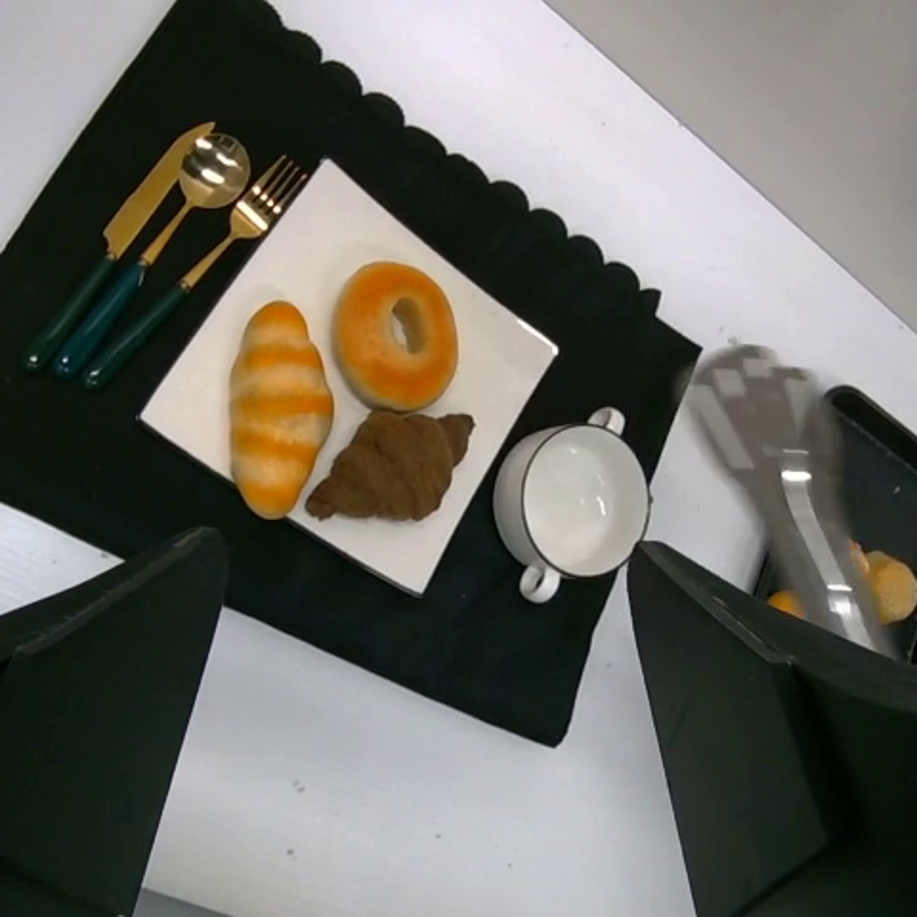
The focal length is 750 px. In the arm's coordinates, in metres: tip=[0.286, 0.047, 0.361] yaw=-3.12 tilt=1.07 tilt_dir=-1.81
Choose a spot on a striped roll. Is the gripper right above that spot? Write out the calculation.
Striped roll: pixel (283, 405)
Where the gripper would land: (206, 555)
Gap right in the picture ≈ 0.034 m
Gap up in the picture ≈ 0.088 m
Picture right, in the arm's axes = (cos(yaw), sin(yaw)) = (cos(-3.12), sin(-3.12)) = (-1.000, -0.022)
Picture up, in the arm's axes = (-sin(yaw), cos(yaw)) = (0.022, -1.000)
Move = gap right × picture right + gap up × picture up = 0.034 × (-1.000, -0.022) + 0.088 × (0.022, -1.000) = (-0.032, -0.089) m
New position = tip + move = (0.286, 0.047) + (-0.032, -0.089) = (0.254, -0.042) m
Distance to move = √((-0.032)² + (-0.089)²) = 0.095 m
Lined up (within 0.02 m)? 0.095 ≥ 0.02, so no
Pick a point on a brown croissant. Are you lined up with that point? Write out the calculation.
Brown croissant: pixel (392, 465)
Where the gripper would land: (206, 555)
Gap right in the picture ≈ 0.103 m
Gap up in the picture ≈ 0.058 m
Picture right, in the arm's axes = (cos(yaw), sin(yaw)) = (cos(-3.12), sin(-3.12)) = (-1.000, -0.022)
Picture up, in the arm's axes = (-sin(yaw), cos(yaw)) = (0.022, -1.000)
Move = gap right × picture right + gap up × picture up = 0.103 × (-1.000, -0.022) + 0.058 × (0.022, -1.000) = (-0.102, -0.060) m
New position = tip + move = (0.286, 0.047) + (-0.102, -0.060) = (0.184, -0.013) m
Distance to move = √((-0.102)² + (-0.060)²) = 0.118 m
Lined up (within 0.02 m)? 0.118 ≥ 0.02, so no
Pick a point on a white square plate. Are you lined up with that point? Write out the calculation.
White square plate: pixel (491, 365)
Where the gripper would land: (206, 555)
Gap right in the picture ≈ 0.186 m
Gap up in the picture ≈ 0.137 m
Picture right, in the arm's axes = (cos(yaw), sin(yaw)) = (cos(-3.12), sin(-3.12)) = (-1.000, -0.022)
Picture up, in the arm's axes = (-sin(yaw), cos(yaw)) = (0.022, -1.000)
Move = gap right × picture right + gap up × picture up = 0.186 × (-1.000, -0.022) + 0.137 × (0.022, -1.000) = (-0.183, -0.141) m
New position = tip + move = (0.286, 0.047) + (-0.183, -0.141) = (0.103, -0.094) m
Distance to move = √((-0.183)² + (-0.141)²) = 0.231 m
Lined up (within 0.02 m)? 0.231 ≥ 0.02, so no
